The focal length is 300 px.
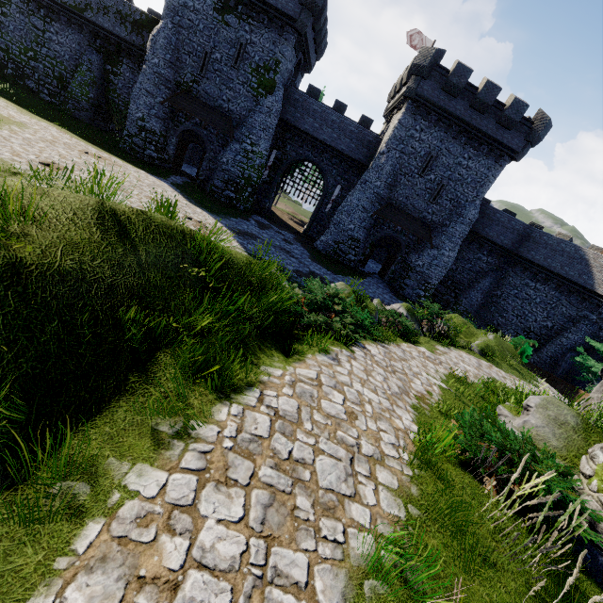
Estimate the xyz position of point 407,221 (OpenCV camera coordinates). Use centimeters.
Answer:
(946, -710, 2691)

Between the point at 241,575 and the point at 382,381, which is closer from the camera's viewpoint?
the point at 241,575

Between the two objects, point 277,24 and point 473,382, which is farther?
point 277,24

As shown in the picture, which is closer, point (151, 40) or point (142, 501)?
point (142, 501)

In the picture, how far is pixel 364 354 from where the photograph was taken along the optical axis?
291 inches

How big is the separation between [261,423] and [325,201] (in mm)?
29343

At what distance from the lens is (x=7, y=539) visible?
2.12 m

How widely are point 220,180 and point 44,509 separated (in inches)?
1092

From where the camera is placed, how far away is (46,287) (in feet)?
10.2

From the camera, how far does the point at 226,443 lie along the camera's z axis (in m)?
3.26

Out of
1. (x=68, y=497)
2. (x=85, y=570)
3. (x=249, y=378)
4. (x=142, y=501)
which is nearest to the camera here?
(x=85, y=570)

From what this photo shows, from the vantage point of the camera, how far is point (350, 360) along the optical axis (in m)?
6.50

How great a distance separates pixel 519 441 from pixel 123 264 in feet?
20.8

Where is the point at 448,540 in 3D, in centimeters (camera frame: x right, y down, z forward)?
(161, 260, 329)

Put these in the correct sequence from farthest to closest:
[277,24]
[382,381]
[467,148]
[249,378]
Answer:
[467,148], [277,24], [382,381], [249,378]

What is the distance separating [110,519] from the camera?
2.38 metres

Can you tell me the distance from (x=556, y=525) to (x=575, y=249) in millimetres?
29789

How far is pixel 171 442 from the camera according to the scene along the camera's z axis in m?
3.12

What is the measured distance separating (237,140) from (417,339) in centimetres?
2266

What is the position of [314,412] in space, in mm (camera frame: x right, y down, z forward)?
(180, 1569, 4273)

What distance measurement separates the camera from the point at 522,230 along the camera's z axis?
27672mm

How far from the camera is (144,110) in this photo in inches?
973

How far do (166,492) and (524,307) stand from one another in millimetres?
32548
